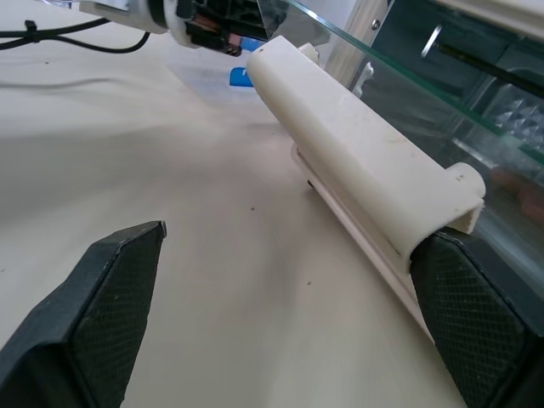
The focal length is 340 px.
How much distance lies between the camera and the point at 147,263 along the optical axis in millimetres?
85

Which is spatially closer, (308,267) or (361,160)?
(361,160)

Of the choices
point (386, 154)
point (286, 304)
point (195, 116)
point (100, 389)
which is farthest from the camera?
point (195, 116)

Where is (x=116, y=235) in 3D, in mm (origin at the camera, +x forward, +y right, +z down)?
(79, -36, 8)

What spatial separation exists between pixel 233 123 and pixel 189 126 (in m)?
0.056

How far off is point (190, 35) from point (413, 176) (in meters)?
0.223

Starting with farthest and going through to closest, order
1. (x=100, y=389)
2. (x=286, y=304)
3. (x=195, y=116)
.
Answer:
1. (x=195, y=116)
2. (x=286, y=304)
3. (x=100, y=389)

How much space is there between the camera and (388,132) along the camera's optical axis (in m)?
0.097

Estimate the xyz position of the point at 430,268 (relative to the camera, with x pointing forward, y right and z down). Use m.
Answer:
(0.080, 0.039, 0.016)

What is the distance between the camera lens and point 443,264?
76 mm

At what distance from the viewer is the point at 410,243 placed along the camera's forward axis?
8.4 centimetres

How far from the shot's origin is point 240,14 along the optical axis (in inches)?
9.61

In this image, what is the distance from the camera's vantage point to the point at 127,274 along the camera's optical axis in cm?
7.4

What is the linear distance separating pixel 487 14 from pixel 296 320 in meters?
0.205

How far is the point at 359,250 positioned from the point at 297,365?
0.118 meters

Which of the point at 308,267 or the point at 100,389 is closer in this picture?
the point at 100,389

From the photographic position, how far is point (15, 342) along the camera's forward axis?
0.181 feet

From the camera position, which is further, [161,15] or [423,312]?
[161,15]

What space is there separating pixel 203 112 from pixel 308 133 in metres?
0.293

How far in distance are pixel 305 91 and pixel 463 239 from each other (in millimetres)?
65

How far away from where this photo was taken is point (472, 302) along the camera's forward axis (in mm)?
66

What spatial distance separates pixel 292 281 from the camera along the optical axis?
227 millimetres

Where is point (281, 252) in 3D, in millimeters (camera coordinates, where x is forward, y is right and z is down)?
(245, 11, 36)
